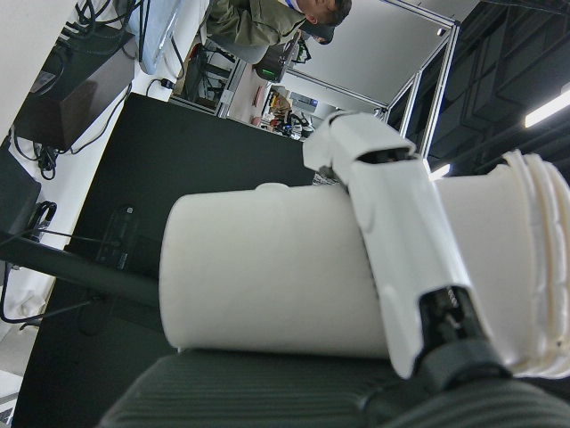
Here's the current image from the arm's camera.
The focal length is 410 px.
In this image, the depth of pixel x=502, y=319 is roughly 11 centimetres.
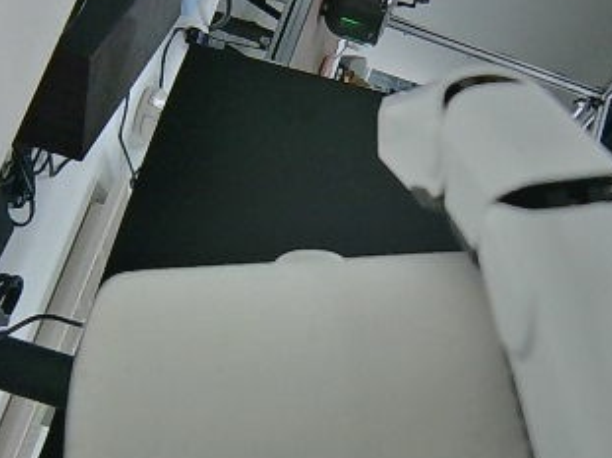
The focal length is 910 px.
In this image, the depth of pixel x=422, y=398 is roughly 10 centimetres.
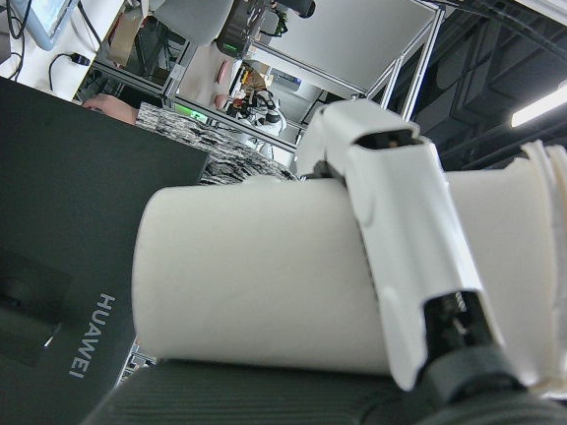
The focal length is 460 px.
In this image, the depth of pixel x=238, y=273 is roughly 10 centimetres.
